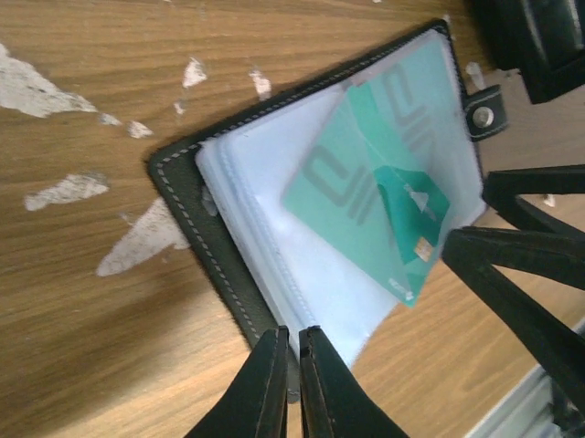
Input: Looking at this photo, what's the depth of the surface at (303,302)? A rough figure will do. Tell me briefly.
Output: 5 inches or so.
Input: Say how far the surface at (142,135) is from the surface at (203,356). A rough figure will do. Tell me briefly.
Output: Somewhere around 3 inches.
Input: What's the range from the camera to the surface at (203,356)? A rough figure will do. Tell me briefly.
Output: It's roughly 5 inches from the lens.
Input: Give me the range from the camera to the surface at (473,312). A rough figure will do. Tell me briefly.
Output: 8 inches, roughly.
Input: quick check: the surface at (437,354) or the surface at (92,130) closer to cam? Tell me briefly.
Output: The surface at (92,130), I think.
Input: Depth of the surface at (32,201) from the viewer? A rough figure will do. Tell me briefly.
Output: The depth is 4 inches.
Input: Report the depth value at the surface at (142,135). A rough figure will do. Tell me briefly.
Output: It's about 4 inches away.
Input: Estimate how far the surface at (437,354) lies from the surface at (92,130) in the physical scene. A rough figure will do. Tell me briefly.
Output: Just about 8 inches.
